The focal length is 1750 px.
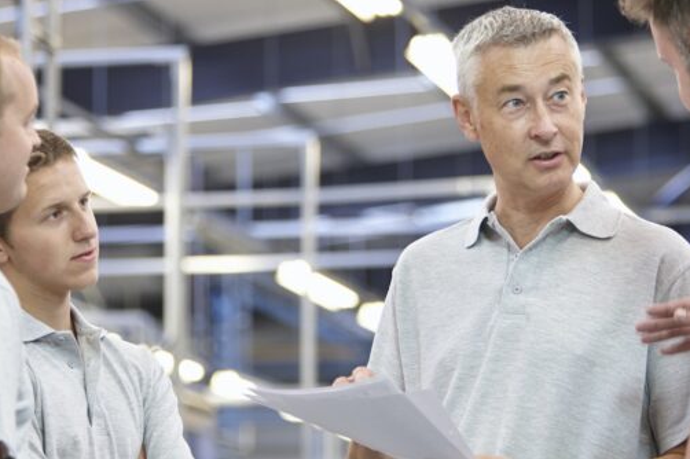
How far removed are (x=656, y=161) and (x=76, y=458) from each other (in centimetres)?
1492

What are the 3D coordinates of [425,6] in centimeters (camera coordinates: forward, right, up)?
(1338, 61, 169)

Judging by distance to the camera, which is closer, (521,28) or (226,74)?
(521,28)

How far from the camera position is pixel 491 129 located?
259cm

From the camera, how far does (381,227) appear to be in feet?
53.0

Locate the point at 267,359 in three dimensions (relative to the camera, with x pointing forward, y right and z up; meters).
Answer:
(24.15, -1.07, -1.79)

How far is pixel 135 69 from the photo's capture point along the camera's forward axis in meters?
13.6

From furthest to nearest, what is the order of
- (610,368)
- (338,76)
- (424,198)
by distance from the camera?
1. (424,198)
2. (338,76)
3. (610,368)

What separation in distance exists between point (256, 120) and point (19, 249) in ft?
43.0

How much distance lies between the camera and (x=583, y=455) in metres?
2.41

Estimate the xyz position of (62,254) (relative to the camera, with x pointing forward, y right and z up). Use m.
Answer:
(2.71, -0.44, -0.04)

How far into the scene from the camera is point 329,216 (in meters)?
18.3

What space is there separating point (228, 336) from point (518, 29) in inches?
645

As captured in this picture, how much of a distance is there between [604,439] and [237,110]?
12.7 metres

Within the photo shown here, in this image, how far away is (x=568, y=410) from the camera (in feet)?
7.98

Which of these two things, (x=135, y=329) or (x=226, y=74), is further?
(x=226, y=74)

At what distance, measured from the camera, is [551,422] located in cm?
243

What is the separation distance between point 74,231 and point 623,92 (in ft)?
46.6

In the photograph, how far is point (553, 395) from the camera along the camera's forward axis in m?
2.43

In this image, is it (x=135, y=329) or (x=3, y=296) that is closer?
(x=3, y=296)

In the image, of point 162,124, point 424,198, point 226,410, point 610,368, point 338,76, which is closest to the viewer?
point 610,368

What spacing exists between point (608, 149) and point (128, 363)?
49.5 ft

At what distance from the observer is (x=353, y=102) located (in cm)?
1582
